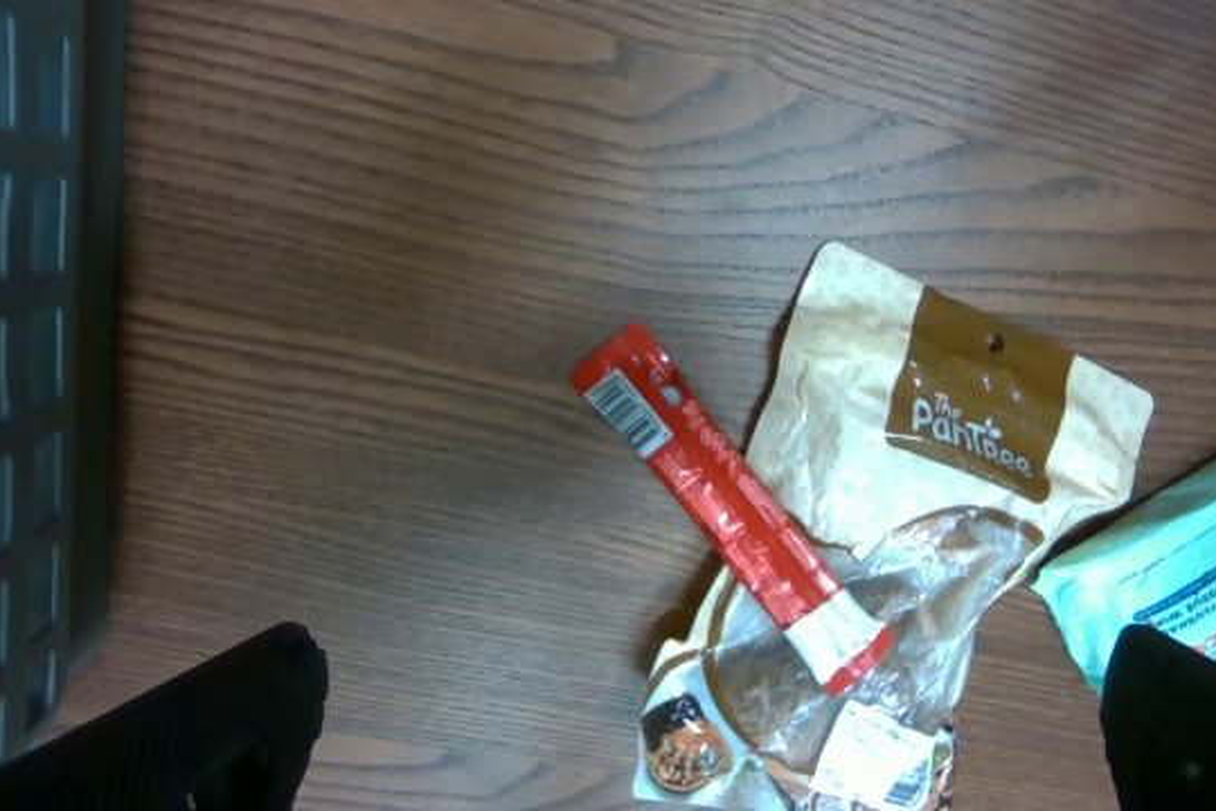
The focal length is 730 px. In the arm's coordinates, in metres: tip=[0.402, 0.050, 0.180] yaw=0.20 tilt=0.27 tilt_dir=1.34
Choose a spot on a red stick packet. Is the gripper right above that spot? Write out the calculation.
Red stick packet: pixel (627, 379)
Where the gripper would land: (646, 399)
Error right in the picture ≈ -0.007 m
Error up in the picture ≈ 0.007 m
Picture right, in the arm's axes = (cos(yaw), sin(yaw)) = (cos(0.20), sin(0.20)) = (0.980, 0.199)
Picture up, in the arm's axes = (-sin(yaw), cos(yaw)) = (-0.199, 0.980)
Move = error right × picture right + error up × picture up = -0.007 × (0.980, 0.199) + 0.007 × (-0.199, 0.980) = (-0.008, 0.005) m
Goal = tip + move = (0.402, 0.050) + (-0.008, 0.005) = (0.394, 0.055) m
Length of the move = √((-0.008)² + 0.005²) = 0.009 m
Lined up (within 0.02 m)? 0.009 < 0.02, so yes
